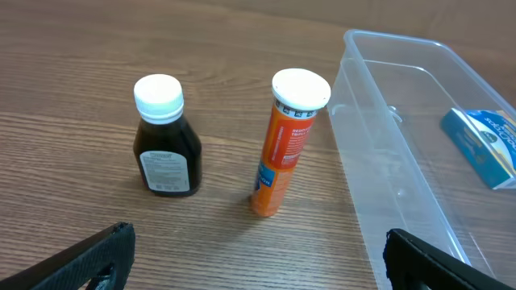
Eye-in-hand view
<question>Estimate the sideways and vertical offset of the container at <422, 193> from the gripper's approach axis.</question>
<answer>4.1 in right, 1.1 in down</answer>
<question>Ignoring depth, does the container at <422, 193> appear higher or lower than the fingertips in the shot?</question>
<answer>higher</answer>
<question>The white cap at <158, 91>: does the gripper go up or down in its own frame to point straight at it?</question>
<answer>up</answer>
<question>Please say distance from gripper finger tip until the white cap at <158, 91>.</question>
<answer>4.6 in</answer>
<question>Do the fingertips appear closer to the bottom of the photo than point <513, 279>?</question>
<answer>no</answer>
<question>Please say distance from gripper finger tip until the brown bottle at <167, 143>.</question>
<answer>4.6 in</answer>
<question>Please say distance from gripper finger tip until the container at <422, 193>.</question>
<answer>4.9 in</answer>
